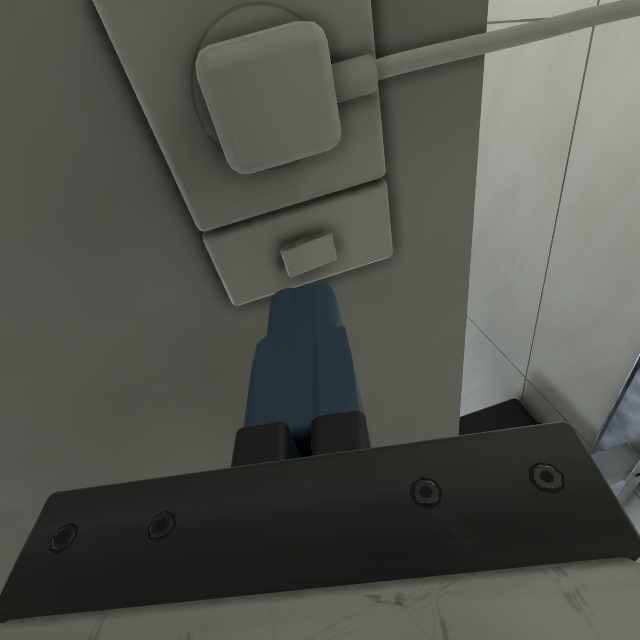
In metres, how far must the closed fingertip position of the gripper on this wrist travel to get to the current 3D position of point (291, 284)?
0.058

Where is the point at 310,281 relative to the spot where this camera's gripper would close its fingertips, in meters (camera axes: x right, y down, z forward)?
(-0.002, -0.022, 0.055)

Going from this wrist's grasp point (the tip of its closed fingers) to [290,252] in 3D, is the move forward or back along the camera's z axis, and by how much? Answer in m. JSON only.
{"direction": "forward", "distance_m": 0.032}

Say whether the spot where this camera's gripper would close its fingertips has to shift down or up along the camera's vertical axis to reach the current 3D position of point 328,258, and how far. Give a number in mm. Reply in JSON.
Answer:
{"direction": "up", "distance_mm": 31}

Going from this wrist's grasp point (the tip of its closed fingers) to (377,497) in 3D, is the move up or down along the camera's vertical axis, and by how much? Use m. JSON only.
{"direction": "down", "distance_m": 0.025}

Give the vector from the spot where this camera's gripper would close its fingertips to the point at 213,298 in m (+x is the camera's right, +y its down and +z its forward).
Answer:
(-0.051, -0.014, 0.057)

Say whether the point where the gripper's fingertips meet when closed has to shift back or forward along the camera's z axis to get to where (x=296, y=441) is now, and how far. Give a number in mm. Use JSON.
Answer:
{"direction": "back", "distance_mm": 48}

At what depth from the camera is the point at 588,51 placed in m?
0.437

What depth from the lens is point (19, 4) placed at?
0.112 m

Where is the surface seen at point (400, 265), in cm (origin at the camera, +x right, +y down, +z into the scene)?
(4.3, -2.9, 20.4)

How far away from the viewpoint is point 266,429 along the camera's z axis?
0.079 m

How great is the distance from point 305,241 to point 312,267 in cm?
1.3

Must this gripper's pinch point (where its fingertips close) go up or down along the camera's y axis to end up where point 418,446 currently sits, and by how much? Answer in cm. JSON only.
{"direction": "down", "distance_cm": 1.8}

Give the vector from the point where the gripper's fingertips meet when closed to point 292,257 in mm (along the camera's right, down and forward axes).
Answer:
(-10, -30, 34)

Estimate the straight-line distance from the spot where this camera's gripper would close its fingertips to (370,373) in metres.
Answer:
0.131

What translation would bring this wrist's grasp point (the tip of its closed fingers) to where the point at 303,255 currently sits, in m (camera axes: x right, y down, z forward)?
(-0.005, -0.031, 0.035)

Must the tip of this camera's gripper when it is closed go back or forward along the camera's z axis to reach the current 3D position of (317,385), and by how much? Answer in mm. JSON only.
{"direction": "back", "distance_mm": 45}

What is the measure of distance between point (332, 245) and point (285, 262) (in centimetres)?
2.2

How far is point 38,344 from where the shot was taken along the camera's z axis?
7.10 inches

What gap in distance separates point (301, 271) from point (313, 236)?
1.6 cm
